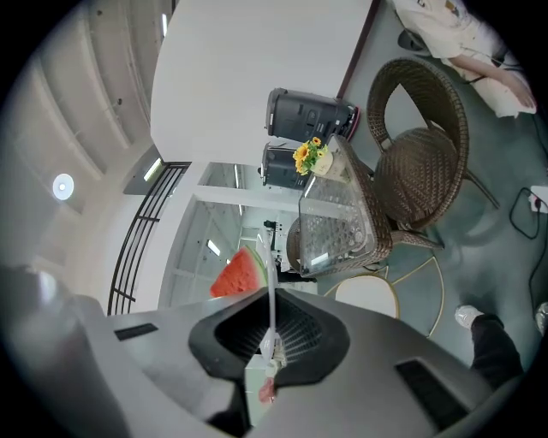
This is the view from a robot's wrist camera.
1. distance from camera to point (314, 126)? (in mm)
Around 1231 millimetres
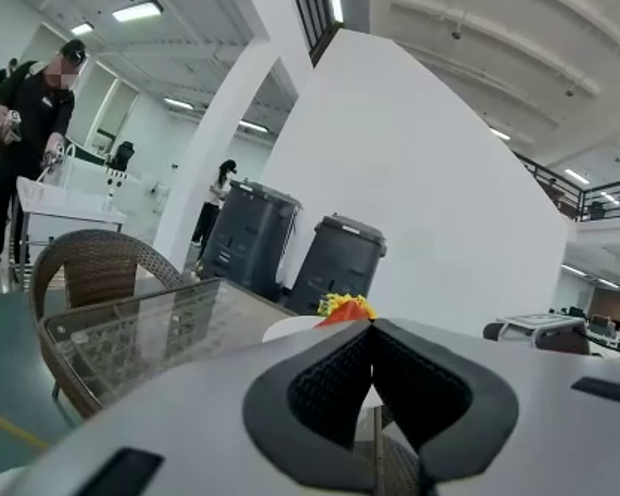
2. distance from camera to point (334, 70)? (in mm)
Around 2232 millimetres
